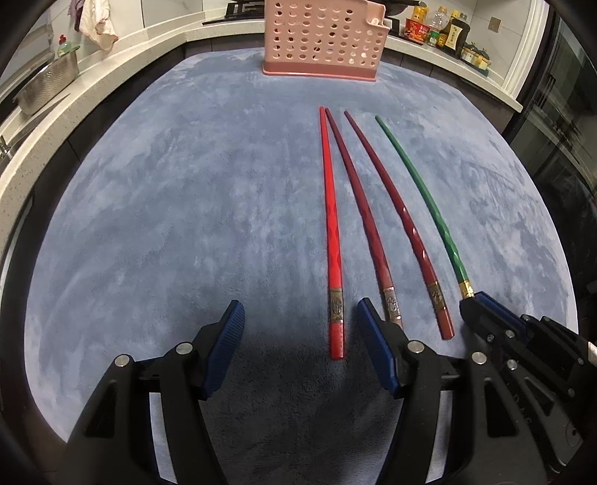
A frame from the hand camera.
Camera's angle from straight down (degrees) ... 28 deg
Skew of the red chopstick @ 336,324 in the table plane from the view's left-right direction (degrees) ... 90 deg
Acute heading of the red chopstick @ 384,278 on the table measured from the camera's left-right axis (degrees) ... 78 deg
